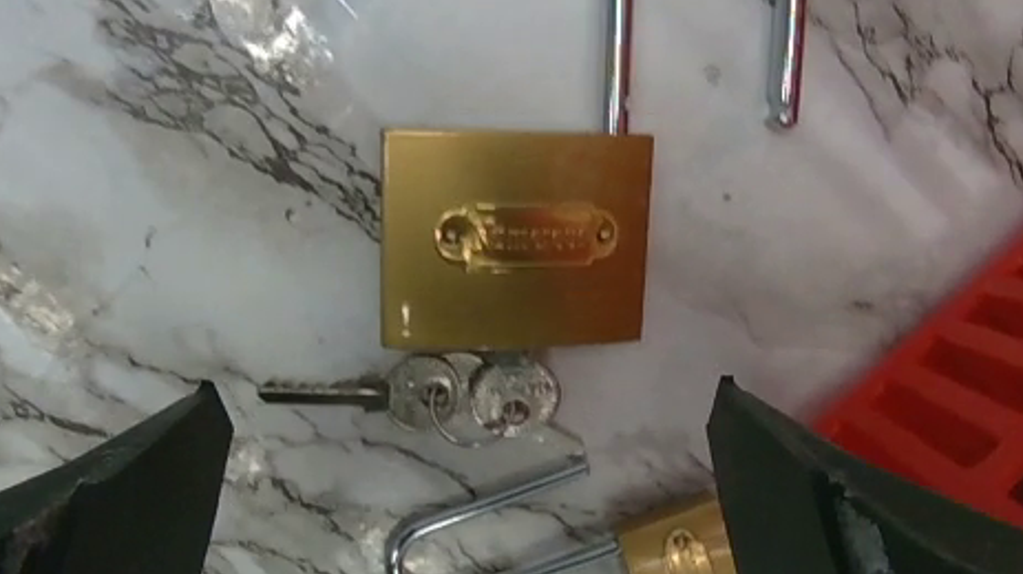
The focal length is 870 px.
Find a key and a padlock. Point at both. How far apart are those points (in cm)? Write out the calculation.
Key: at (423, 385), depth: about 19.3 cm
Padlock: at (511, 230), depth: about 17.6 cm
Gap across the image: about 3.8 cm
Depth gap = 19.3 - 17.6 = 1.7 cm
Straight-line distance = sqrt(gap across the image^2 + depth gap^2) = sqrt(3.8^2 + 1.7^2) = 4.2 cm
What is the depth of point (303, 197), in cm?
18.3
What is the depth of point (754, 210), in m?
0.20
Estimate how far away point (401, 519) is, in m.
0.20
